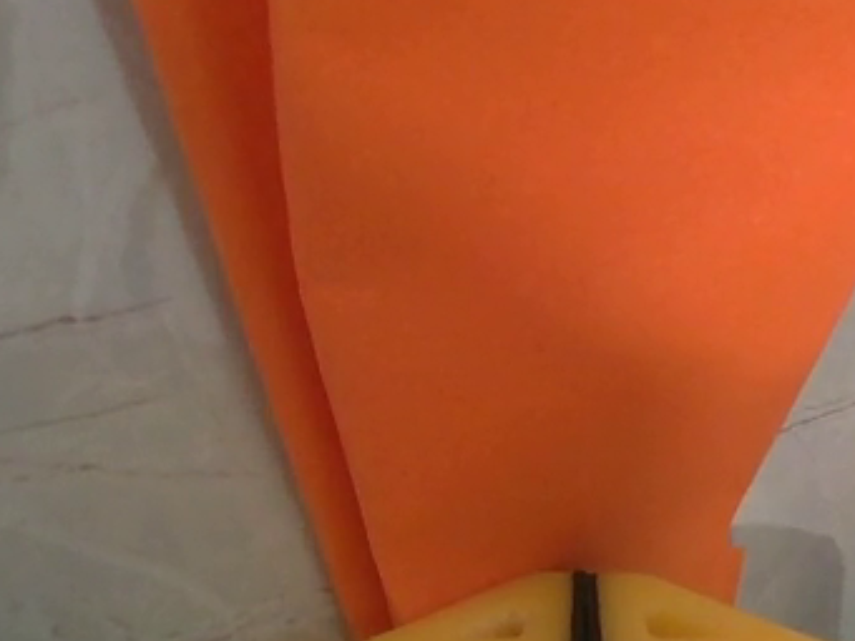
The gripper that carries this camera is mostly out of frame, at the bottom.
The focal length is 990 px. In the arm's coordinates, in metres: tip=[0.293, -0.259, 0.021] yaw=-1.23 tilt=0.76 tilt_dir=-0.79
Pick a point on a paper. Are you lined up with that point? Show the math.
Paper: pixel (569, 99)
Where the gripper would land, going straight down: (559, 607)
Offset right in the image ≈ -0.001 m
Offset up in the image ≈ 0.049 m
Image right, in the arm's axes = (cos(yaw), sin(yaw)) = (cos(-1.23), sin(-1.23)) = (0.334, -0.942)
Image up, in the arm's axes = (-sin(yaw), cos(yaw)) = (0.942, 0.334)
Move = offset right · image right + offset up · image up = -0.001 · (0.334, -0.942) + 0.049 · (0.942, 0.334) = (0.046, 0.017) m
Goal = tip + move = (0.293, -0.259) + (0.046, 0.017) = (0.339, -0.242) m
Distance to move = √(0.046² + 0.017²) = 0.049 m
Lined up (within 0.02 m)? 0.049 ≥ 0.02, so no
